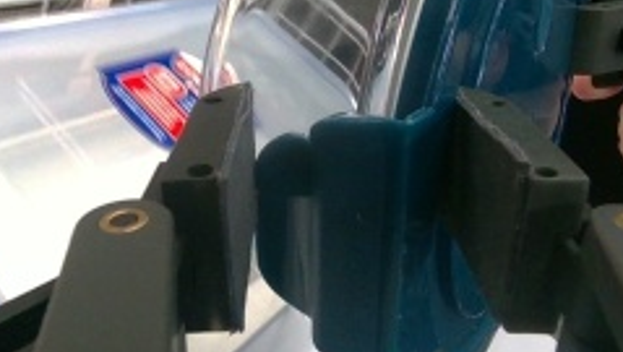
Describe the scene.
Two dark gripper jaws are positioned on either side of a teal plastic part in the foreground. Behind them is a translucent plastic container with a red, white and blue label, along with some clear plastic. A bit of someone's skin shows at the right edge.
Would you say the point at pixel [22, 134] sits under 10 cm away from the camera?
No.
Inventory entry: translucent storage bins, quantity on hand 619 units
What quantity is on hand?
The inventory entry lists 619 units on hand.
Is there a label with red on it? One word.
Yes
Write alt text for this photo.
A dark two-jawed gripper around a teal plastic part, with a translucent container behind it.
